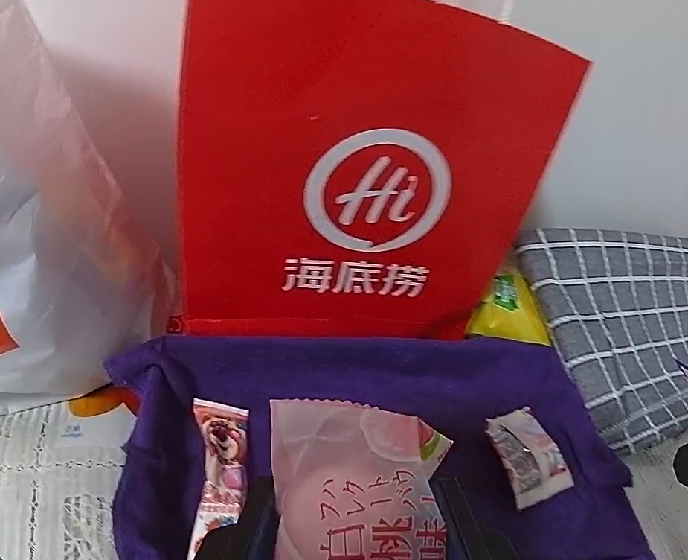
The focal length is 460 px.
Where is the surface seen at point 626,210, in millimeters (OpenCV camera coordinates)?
(352, -105, 498)

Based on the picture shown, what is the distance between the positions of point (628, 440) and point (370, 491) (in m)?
0.326

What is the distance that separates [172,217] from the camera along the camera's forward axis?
0.366 m

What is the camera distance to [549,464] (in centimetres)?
29.0

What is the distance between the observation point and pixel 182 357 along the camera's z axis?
0.295 m

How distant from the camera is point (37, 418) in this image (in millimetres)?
259

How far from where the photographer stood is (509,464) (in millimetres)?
288

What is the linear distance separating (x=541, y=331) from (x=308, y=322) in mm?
212

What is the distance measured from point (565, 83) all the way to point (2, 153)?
0.970 ft

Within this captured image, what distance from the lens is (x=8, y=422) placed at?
0.250 metres

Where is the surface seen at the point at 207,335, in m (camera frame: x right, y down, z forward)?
(-0.095, 0.036, 0.306)

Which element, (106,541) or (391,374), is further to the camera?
(391,374)

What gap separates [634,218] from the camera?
51.0 cm

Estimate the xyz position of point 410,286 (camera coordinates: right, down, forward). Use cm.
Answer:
(4.6, 0.4, 31.5)

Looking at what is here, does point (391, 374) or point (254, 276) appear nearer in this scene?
point (254, 276)

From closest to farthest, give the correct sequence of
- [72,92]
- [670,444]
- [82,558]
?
[82,558] → [72,92] → [670,444]

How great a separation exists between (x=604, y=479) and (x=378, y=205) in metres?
0.256

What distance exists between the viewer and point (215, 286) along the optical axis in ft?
0.933

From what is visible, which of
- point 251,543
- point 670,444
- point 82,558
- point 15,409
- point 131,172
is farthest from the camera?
point 670,444

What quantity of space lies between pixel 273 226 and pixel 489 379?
220mm

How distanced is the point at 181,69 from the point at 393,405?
0.265 meters

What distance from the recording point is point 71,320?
0.234 meters

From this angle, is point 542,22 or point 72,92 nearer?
point 72,92
